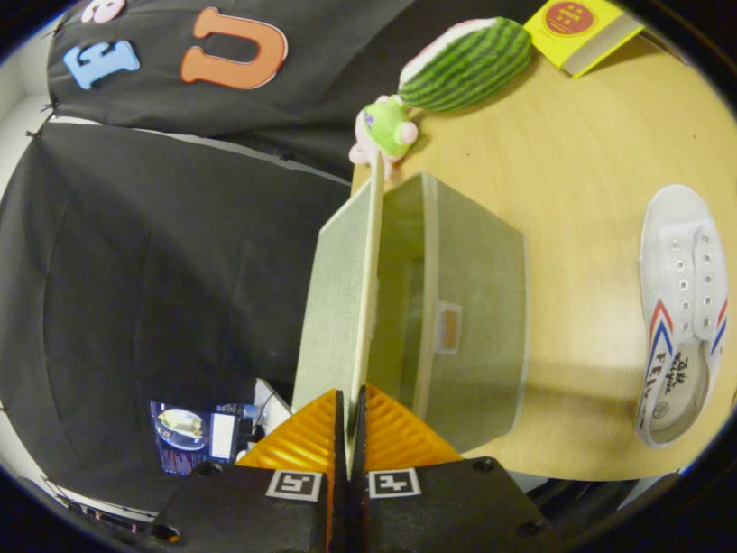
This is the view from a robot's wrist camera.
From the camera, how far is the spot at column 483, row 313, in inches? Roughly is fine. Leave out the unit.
9
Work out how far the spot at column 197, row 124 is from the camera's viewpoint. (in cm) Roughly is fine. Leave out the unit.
63
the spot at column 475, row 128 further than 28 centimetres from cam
yes
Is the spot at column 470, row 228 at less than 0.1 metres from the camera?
no
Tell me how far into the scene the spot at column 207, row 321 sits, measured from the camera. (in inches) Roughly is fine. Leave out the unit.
35
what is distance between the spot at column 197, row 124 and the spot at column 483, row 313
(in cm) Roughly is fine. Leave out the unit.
91
